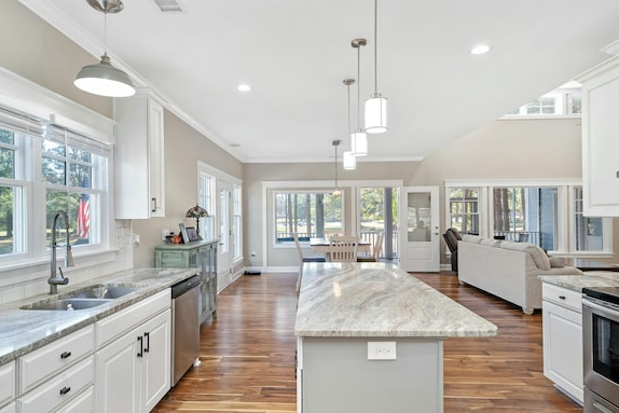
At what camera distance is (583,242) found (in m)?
8.27

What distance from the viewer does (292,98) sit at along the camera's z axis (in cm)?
407

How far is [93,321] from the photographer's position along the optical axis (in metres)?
1.66

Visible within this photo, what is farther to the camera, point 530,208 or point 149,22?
point 530,208

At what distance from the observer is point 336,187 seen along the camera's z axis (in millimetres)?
8127

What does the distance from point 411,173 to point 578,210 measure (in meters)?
4.10

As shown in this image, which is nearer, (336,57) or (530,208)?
(336,57)

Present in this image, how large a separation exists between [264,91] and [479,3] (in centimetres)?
220

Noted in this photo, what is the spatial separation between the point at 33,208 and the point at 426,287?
2546 millimetres

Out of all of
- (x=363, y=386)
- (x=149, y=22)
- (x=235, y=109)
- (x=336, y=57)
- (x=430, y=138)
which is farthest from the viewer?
(x=430, y=138)

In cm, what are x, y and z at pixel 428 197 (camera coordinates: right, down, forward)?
(275, -19, 803)

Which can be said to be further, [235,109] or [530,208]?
[530,208]

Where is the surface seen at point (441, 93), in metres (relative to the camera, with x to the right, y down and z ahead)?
(1.48, -1.27, 3.94)

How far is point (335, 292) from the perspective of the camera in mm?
2091

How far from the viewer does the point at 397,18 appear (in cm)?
244

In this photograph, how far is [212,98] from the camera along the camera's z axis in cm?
401

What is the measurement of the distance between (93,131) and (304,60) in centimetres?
182

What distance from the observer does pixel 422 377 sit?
59.4 inches

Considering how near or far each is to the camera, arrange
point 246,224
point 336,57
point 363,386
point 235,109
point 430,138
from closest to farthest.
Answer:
point 363,386
point 336,57
point 235,109
point 430,138
point 246,224

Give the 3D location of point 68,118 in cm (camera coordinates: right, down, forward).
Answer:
(-166, -61, 237)

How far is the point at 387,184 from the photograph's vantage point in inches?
321

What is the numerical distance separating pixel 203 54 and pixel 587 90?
3037 mm

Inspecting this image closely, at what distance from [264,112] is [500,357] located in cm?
384
